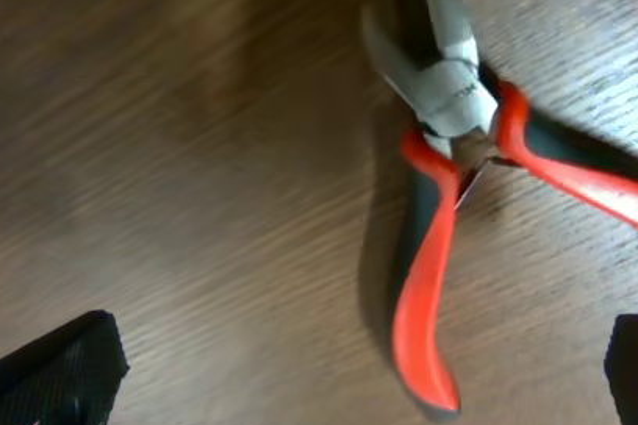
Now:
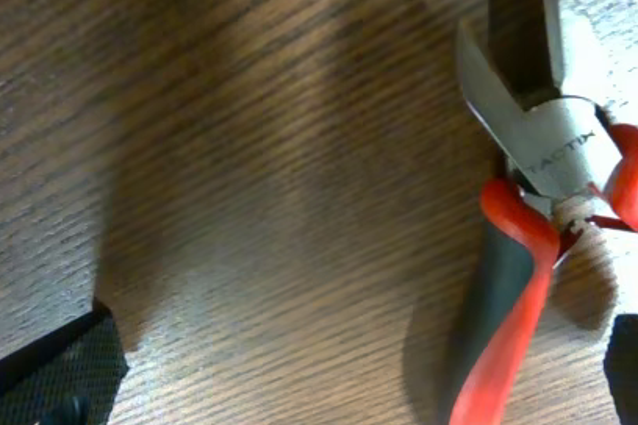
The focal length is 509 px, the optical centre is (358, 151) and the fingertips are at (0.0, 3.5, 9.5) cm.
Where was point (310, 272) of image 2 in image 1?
[274, 213]
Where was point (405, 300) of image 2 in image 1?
[354, 235]
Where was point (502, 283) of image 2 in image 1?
[421, 212]
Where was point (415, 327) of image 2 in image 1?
[365, 258]
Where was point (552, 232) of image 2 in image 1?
[452, 164]
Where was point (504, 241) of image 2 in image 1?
[416, 175]
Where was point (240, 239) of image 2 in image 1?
[221, 188]
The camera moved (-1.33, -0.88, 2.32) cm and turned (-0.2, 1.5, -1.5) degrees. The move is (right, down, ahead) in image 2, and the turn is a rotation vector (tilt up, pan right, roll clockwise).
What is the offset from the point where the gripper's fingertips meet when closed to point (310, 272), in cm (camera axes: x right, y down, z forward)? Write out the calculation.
In image 1: (274, 213)
Lens distortion: small
Without the rotation = (274, 213) rotated by (0.2, -1.5, 1.5) degrees = (259, 209)
Shift in y = 209 - 272 = -63 px
Pixels from centre = 209 - 151 = 58 px
Depth = (focal length * move down - pixels from centre * move ahead) / shift = (509 * (-0.88) - 58 * 2.32) / (-63) = (-447.92 - 134.56) / (-63) = -582.48 / (-63) = 9.2 cm
Right of the camera = (x - centre x) * depth / focal length = (310 - 358) * 9.2 / 509 = -0.9 cm
Down from the camera = (y - centre y) * depth / focal length = (272 - 151) * 9.2 / 509 = 2.2 cm
From the fingertips = (right, down, depth) - fingertips = (-0.9, 2.2, 9.2) - (0.0, 3.5, 9.5) = (-0.9, -1.3, -0.3) cm
Between the fingers? maybe
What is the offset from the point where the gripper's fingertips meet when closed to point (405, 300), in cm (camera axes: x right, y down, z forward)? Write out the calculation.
In image 1: (354, 235)
Lens distortion: small
Without the rotation = (354, 235) rotated by (0.2, -1.5, 1.5) degrees = (339, 233)
Shift in y = 233 - 300 = -67 px
Pixels from centre = 233 - 151 = 82 px
Depth = (focal length * move down - pixels from centre * move ahead) / shift = (509 * (-0.88) - 82 * 2.32) / (-67) = (-447.92 - 190.24) / (-67) = -638.16 / (-67) = 9.5 cm
Right of the camera = (x - centre x) * depth / focal length = (405 - 358) * 9.5 / 509 = 0.9 cm
Down from the camera = (y - centre y) * depth / focal length = (300 - 151) * 9.5 / 509 = 2.8 cm
From the fingertips = (right, down, depth) - fingertips = (0.9, 2.8, 9.5) - (0.0, 3.5, 9.5) = (0.9, -0.7, 0.0) cm
Between the fingers? yes
